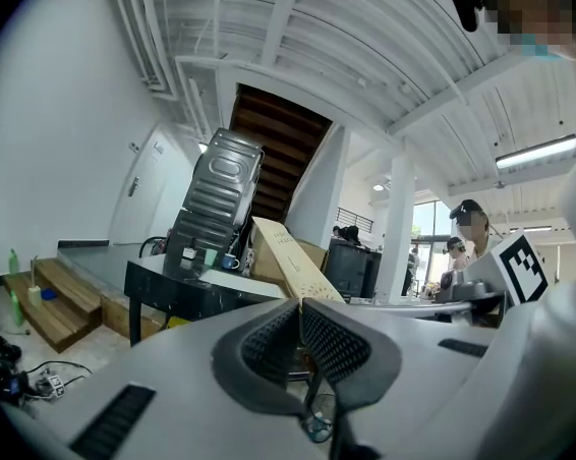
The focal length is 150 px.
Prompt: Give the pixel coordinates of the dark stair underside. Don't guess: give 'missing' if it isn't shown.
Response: (273, 137)

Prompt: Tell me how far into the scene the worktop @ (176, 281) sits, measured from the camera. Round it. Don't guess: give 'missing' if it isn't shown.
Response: 50 cm

